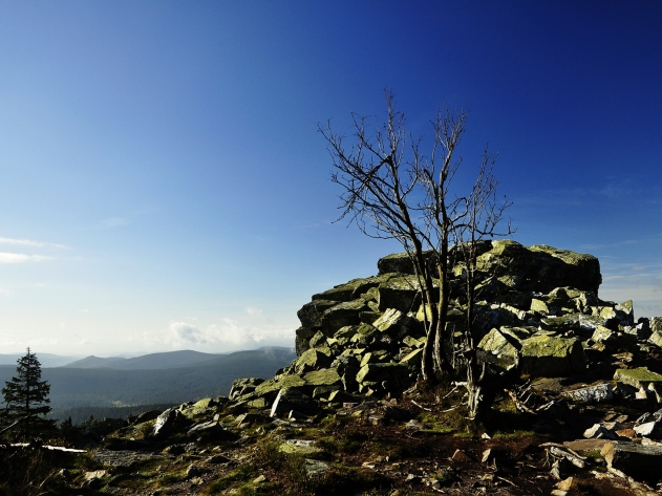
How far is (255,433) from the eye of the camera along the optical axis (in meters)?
13.0

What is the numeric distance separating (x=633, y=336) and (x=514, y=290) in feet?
29.8

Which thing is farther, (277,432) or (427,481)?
(277,432)

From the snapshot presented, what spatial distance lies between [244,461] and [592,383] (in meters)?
13.0

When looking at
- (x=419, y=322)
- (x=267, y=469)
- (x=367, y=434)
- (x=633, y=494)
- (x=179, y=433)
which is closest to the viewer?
(x=633, y=494)

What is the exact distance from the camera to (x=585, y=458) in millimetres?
8513

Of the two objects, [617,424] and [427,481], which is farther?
[617,424]

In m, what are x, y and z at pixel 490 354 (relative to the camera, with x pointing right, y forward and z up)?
(7.36, 17.07, -4.98)

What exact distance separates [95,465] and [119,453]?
1454 millimetres

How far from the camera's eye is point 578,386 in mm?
13966

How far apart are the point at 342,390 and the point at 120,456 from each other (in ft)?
29.8

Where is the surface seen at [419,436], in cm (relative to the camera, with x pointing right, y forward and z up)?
(268, 1123, -577)

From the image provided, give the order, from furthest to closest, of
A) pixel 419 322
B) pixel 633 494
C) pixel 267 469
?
pixel 419 322
pixel 267 469
pixel 633 494

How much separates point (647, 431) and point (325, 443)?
8472 millimetres

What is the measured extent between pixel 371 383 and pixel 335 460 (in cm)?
741

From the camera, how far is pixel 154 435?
14489 millimetres

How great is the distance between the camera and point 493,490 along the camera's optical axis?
303 inches

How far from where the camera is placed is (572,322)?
67.8 ft

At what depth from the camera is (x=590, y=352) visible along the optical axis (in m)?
16.7

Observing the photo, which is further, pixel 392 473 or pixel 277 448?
pixel 277 448

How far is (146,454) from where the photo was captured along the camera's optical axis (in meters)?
12.5

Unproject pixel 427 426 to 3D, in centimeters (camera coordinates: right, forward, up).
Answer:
(315, 1204, -584)

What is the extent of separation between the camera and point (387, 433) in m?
11.6
